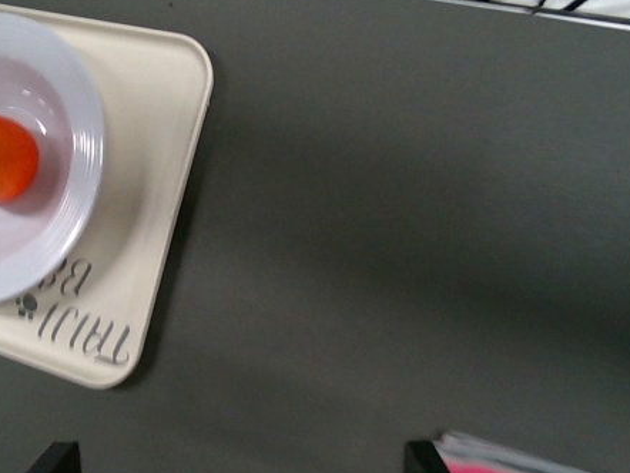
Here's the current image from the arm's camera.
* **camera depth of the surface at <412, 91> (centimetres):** 38.5
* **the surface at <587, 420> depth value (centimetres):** 34.6
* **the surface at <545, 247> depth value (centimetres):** 36.1
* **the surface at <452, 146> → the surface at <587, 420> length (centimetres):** 19.2
